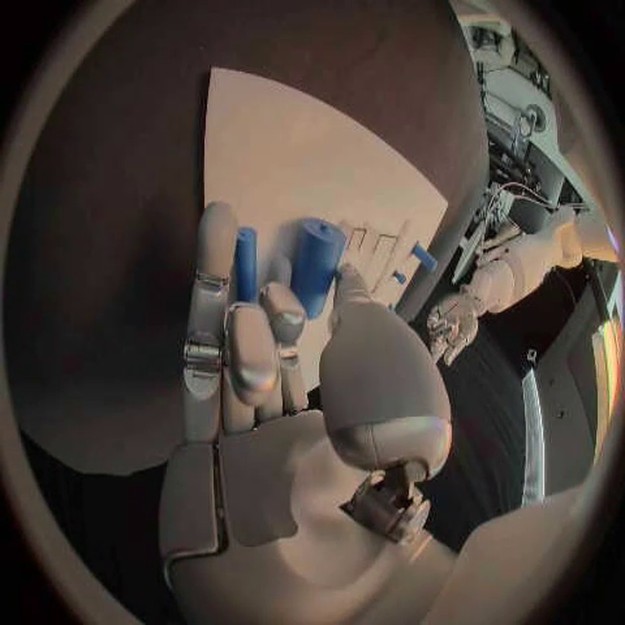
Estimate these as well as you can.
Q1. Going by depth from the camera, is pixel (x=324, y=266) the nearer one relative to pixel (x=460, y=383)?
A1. yes

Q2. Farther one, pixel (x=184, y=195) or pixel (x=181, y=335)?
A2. pixel (x=181, y=335)

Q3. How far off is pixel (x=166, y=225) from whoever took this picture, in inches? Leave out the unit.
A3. 2.7

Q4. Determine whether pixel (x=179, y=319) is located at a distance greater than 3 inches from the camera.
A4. yes

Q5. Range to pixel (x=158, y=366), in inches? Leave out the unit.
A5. 4.3

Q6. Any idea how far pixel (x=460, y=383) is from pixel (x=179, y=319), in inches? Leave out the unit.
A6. 64.6

